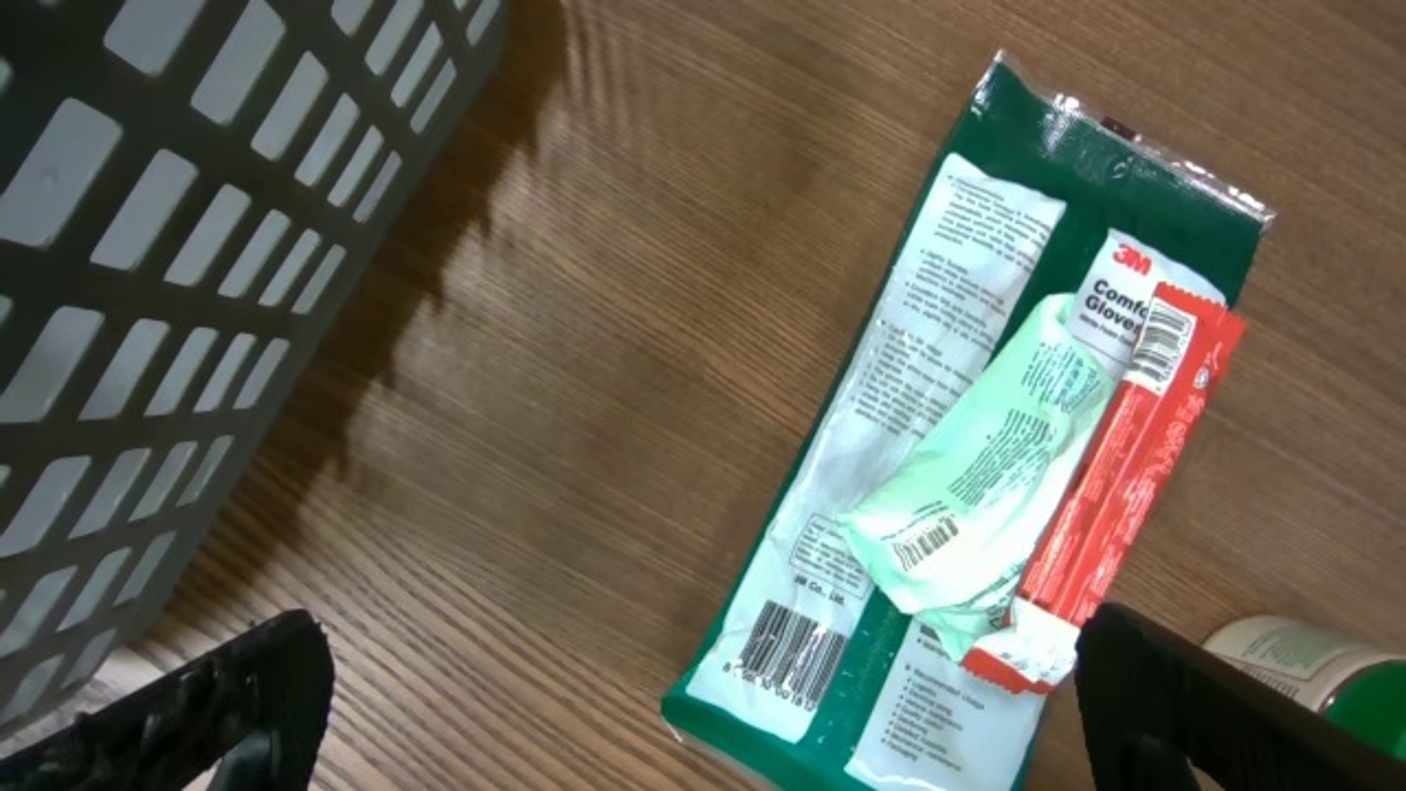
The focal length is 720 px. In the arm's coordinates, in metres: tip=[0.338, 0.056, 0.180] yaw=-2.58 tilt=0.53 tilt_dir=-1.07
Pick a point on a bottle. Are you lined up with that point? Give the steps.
Bottle: pixel (1345, 677)
Going straight down, the gripper lands at: (686, 517)
Gap right in the image: about 0.218 m
Gap up in the image: about -0.046 m
Image right, in the arm's axes = (cos(yaw), sin(yaw)) = (cos(-2.58), sin(-2.58)) = (-0.846, -0.533)
Image up, in the arm's axes = (-sin(yaw), cos(yaw)) = (0.533, -0.846)
Move = gap right * image right + gap up * image up = 0.218 * (-0.846, -0.533) + (-0.046) * (0.533, -0.846) = (-0.209, -0.077) m
Goal = tip + move = (0.338, 0.056) + (-0.209, -0.077) = (0.129, -0.021) m
Distance to move = sqrt((-0.209)^2 + (-0.077)^2) = 0.223 m
Lined up (within 0.02 m)? 0.223 >= 0.02, so no
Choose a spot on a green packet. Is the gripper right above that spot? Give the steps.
Green packet: pixel (822, 693)
Going straight down, the gripper lands at: (686, 517)
Gap right in the image: about 0.052 m
Gap up in the image: about -0.065 m
Image right, in the arm's axes = (cos(yaw), sin(yaw)) = (cos(-2.58), sin(-2.58)) = (-0.846, -0.533)
Image up, in the arm's axes = (-sin(yaw), cos(yaw)) = (0.533, -0.846)
Move = gap right * image right + gap up * image up = 0.052 * (-0.846, -0.533) + (-0.065) * (0.533, -0.846) = (-0.079, 0.027) m
Goal = tip + move = (0.338, 0.056) + (-0.079, 0.027) = (0.259, 0.083) m
Distance to move = sqrt((-0.079)^2 + 0.027^2) = 0.083 m
Lined up (within 0.02 m)? 0.083 >= 0.02, so no
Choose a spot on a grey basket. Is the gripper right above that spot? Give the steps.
Grey basket: pixel (227, 128)
Going straight down, the gripper lands at: (686, 517)
Gap right in the image: about -0.112 m
Gap up in the image: about 0.101 m
Image right, in the arm's axes = (cos(yaw), sin(yaw)) = (cos(-2.58), sin(-2.58)) = (-0.846, -0.533)
Image up, in the arm's axes = (-sin(yaw), cos(yaw)) = (0.533, -0.846)
Move = gap right * image right + gap up * image up = -0.112 * (-0.846, -0.533) + 0.101 * (0.533, -0.846) = (0.149, -0.026) m
Goal = tip + move = (0.338, 0.056) + (0.149, -0.026) = (0.487, 0.030) m
Distance to move = sqrt(0.149^2 + (-0.026)^2) = 0.151 m
Lined up (within 0.02 m)? 0.151 >= 0.02, so no
